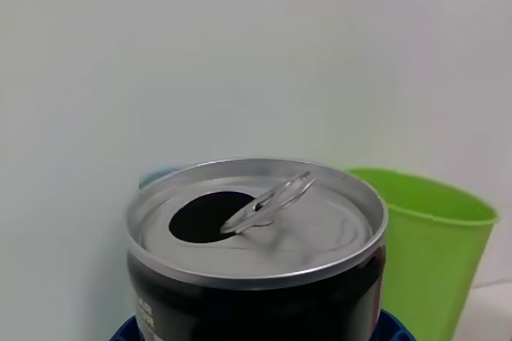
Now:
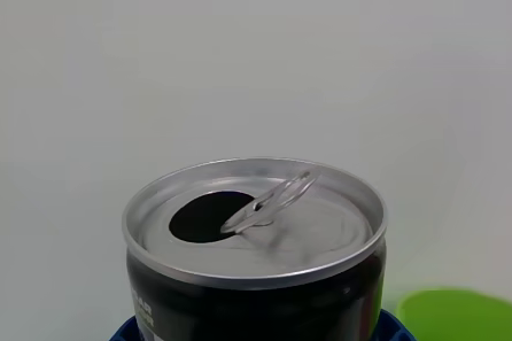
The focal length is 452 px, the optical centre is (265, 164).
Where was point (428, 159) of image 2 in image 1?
[365, 59]
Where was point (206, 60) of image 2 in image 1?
out of view
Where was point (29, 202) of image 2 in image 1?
[81, 52]
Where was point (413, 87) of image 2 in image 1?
[351, 1]
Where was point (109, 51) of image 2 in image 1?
out of view
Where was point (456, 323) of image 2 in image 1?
[390, 192]
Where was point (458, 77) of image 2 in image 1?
out of view
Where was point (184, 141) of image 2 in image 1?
[185, 21]
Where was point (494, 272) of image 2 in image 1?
[424, 165]
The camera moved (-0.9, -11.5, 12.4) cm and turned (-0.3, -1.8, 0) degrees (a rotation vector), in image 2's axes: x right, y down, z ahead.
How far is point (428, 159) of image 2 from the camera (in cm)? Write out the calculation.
Match in image 1: (365, 59)
Lens distortion: small
Corrected for the turn = (365, 59) rotated by (0.3, 1.8, 0) degrees = (380, 56)
Shift in y = 56 - 159 = -103 px
Pixels from centre = 56 - 164 = -108 px
Depth = (focal length × move down - pixels from centre × move ahead) / shift = (452 × (-11.5) - (-108) × 12.4) / (-103) = (-5198 - (-1339.2)) / (-103) = -3858.8 / (-103) = 37.5 cm
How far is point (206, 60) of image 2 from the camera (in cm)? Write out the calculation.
Match in image 1: out of view, so can't triangulate
Depth ≈ 26.9 cm
